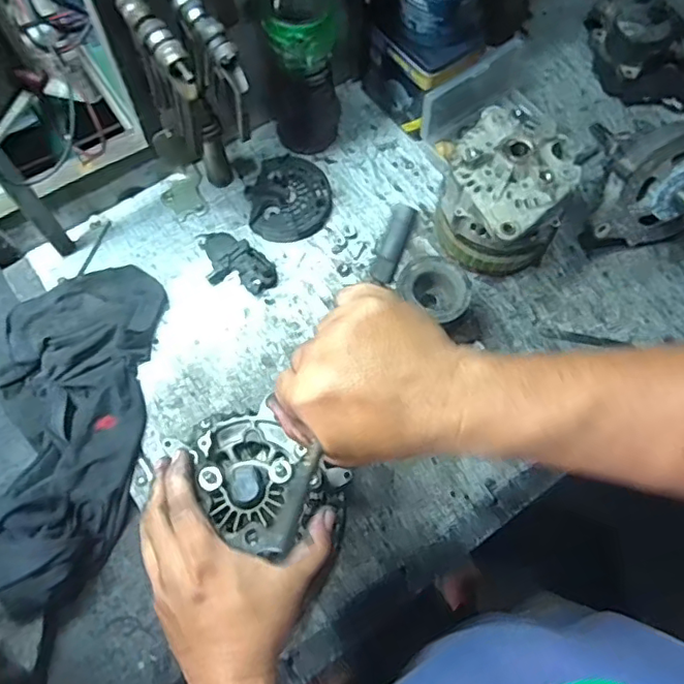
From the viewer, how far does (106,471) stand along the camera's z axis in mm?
618

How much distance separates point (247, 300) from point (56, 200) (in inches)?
9.88

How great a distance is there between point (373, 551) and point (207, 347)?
0.293m

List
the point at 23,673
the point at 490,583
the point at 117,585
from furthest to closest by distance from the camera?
the point at 490,583 > the point at 117,585 > the point at 23,673

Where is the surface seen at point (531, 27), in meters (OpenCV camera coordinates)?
(0.283, -0.469, 0.872)

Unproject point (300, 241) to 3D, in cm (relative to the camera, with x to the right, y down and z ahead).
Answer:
(-5.2, -12.6, 73.2)

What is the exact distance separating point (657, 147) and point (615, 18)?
287 mm

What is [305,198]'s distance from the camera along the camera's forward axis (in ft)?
2.433

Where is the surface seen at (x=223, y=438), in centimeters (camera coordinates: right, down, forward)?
(-9.9, 8.1, 49.2)

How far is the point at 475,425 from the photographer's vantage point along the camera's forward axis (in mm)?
340

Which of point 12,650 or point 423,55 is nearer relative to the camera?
point 12,650

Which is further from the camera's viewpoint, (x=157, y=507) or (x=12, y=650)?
(x=12, y=650)

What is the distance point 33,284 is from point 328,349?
526mm

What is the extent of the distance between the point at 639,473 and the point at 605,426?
0.032m

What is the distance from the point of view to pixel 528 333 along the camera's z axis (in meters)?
0.702

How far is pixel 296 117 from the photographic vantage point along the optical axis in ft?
2.451

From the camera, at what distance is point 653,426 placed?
320 millimetres

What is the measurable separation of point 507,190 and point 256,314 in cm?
31.4

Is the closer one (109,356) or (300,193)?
(109,356)

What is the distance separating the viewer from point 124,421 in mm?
635

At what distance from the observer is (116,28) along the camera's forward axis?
0.549 metres

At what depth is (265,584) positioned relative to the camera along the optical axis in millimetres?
421

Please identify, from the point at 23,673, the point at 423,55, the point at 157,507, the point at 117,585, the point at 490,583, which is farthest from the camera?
the point at 490,583
